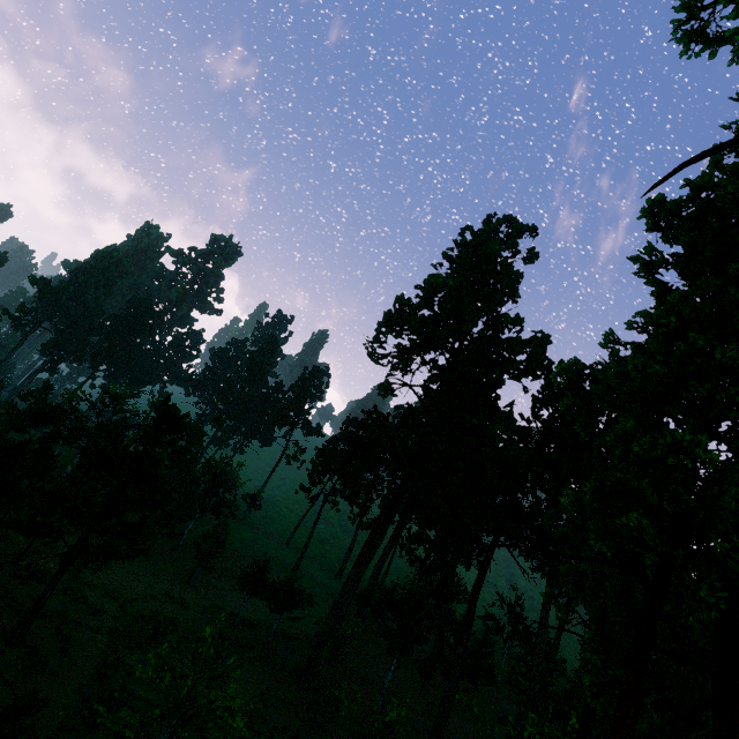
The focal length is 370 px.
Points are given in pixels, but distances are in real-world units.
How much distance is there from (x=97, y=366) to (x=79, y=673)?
2752 inches

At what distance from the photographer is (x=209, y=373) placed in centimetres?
7456

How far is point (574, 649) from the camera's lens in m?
75.0

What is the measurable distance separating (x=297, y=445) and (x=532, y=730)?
180 feet

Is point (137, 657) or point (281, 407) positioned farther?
point (281, 407)

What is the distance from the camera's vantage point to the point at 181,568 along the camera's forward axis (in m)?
38.9

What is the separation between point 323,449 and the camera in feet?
171

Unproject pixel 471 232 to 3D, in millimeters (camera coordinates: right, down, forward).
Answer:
(12990, -17393, 46969)

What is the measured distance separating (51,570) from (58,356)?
63945 mm

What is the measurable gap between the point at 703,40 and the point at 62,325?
93.3 meters

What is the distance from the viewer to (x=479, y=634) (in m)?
64.2

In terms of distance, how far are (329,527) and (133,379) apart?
159 ft

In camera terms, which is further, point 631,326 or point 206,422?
point 206,422

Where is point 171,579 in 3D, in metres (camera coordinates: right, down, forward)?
(-18.41, 19.48, 34.34)

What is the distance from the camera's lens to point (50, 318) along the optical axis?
70125mm

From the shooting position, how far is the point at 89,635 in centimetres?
1822

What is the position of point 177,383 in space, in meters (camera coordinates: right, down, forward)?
(-39.67, 2.98, 76.25)

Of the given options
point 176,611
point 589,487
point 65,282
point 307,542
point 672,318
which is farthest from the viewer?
point 65,282

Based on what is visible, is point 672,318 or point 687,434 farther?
point 672,318

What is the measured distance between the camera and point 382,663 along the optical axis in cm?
3512

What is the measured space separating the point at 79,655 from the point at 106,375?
64339 mm

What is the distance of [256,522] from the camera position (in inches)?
2517

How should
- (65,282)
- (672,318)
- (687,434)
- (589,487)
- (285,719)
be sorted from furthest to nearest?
(65,282) → (285,719) → (589,487) → (672,318) → (687,434)
